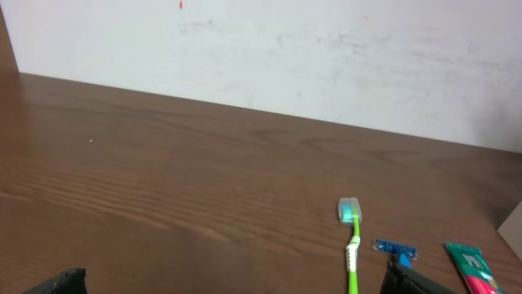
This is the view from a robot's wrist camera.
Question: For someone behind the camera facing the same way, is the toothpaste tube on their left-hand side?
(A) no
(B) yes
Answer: A

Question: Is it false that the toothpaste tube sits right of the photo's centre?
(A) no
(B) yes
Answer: A

